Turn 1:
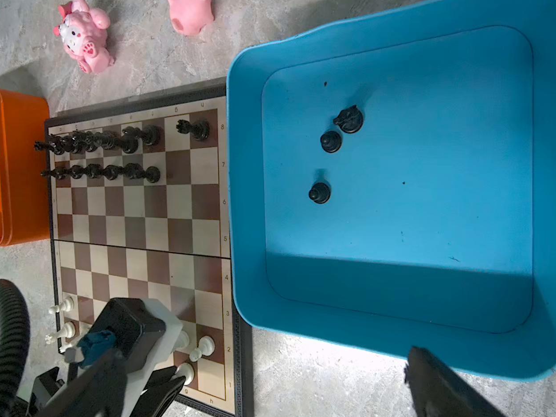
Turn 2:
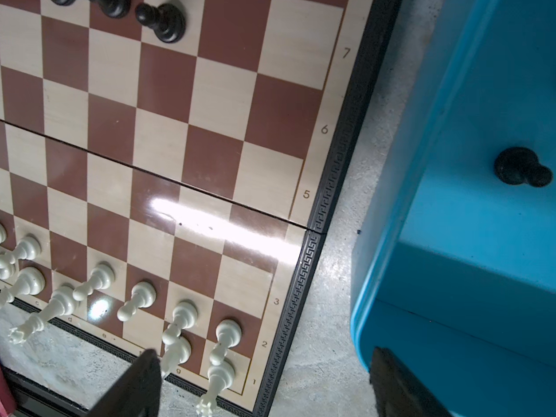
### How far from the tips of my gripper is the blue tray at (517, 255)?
135 mm

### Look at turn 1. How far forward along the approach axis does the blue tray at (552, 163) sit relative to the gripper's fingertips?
81 mm

